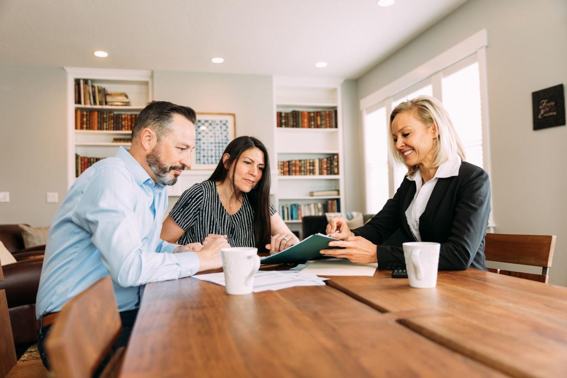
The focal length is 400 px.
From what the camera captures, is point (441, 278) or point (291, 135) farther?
point (291, 135)

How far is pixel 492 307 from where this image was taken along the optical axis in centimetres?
75

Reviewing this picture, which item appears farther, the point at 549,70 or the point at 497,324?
the point at 549,70

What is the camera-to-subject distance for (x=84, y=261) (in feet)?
3.91

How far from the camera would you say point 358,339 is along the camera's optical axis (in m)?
0.57

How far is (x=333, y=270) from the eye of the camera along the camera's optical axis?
47.7 inches

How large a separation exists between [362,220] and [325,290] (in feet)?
13.4

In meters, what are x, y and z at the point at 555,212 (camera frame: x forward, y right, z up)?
(2.73, 1.85, -0.16)

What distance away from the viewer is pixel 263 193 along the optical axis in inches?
85.7

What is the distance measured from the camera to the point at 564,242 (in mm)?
2686

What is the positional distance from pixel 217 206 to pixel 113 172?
2.97 feet

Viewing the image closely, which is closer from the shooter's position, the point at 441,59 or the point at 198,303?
the point at 198,303

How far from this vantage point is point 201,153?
17.2ft

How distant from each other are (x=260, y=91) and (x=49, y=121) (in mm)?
2657

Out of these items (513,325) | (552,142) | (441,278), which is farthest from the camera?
(552,142)

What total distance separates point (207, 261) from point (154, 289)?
0.24m

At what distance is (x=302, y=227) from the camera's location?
16.6 ft

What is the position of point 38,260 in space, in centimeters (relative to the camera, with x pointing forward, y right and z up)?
(254, -155, -46)

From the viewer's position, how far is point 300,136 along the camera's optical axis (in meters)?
5.80

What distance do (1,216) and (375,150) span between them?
4705 mm

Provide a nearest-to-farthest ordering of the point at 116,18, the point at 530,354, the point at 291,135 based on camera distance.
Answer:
the point at 530,354 < the point at 116,18 < the point at 291,135

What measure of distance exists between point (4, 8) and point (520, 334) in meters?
4.36

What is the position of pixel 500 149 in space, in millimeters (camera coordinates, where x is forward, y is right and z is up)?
(3195, 1722, 318)
